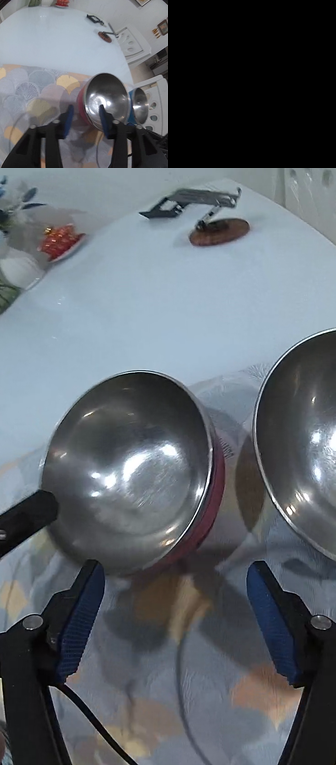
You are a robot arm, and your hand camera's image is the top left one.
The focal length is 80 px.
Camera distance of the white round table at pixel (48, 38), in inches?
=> The depth is 8.2 in.
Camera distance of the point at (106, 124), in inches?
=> The depth is 3.1 in.
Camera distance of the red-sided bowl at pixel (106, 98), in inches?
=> The depth is 7.1 in.
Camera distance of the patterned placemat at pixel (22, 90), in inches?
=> The depth is 5.0 in.
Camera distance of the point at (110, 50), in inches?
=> The depth is 13.3 in.
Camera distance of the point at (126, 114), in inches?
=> The depth is 5.7 in.
